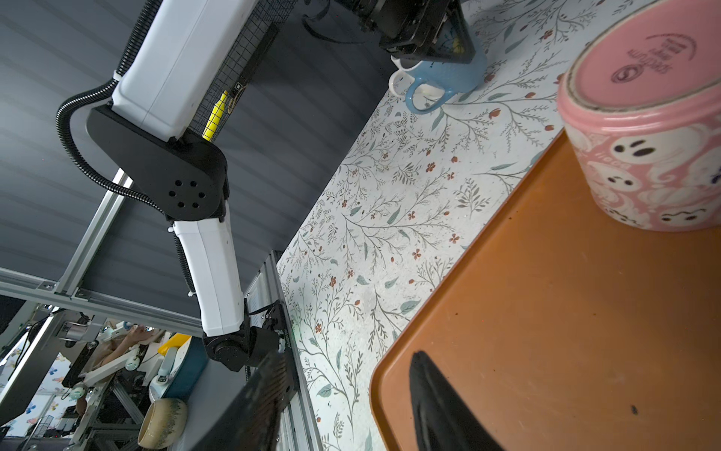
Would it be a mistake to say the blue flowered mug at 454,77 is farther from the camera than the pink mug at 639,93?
no
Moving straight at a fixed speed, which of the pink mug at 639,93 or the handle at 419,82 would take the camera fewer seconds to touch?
the pink mug
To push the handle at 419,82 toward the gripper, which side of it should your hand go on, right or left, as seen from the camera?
right
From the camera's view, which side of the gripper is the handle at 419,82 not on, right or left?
left
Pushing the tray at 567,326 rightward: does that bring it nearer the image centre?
no
